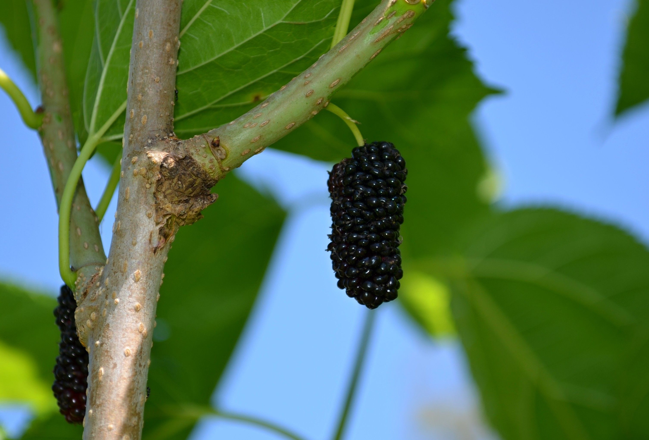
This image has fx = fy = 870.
The range from the camera to the dark red mulberry fruit at (x=367, y=222) is 14 centimetres.
The range from the camera to the spot at (x=59, y=165) is 15 centimetres.
The range from the camera to the spot at (x=395, y=7) is 13 centimetres.
The range from the camera to the spot at (x=371, y=283) is 14 centimetres.
The range from the camera to the spot at (x=275, y=103) is 13 centimetres.
